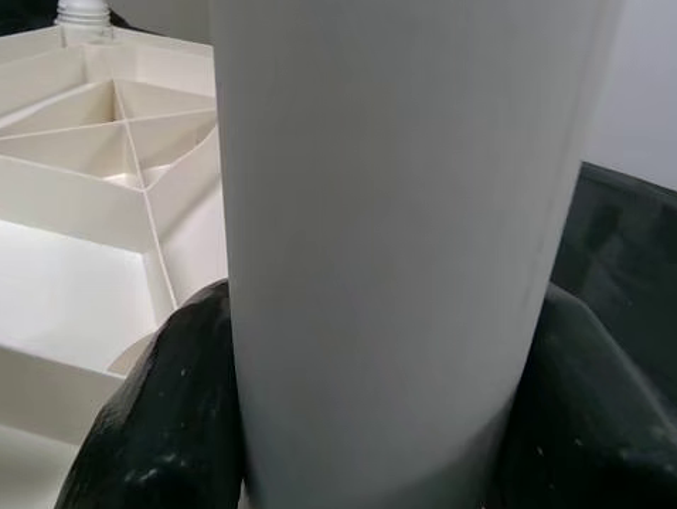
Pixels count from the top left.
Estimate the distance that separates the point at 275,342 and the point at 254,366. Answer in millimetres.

5 millimetres

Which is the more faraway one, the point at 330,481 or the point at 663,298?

the point at 663,298

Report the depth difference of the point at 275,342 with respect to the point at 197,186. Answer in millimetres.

-258 millimetres

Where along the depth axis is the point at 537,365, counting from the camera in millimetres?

63 millimetres

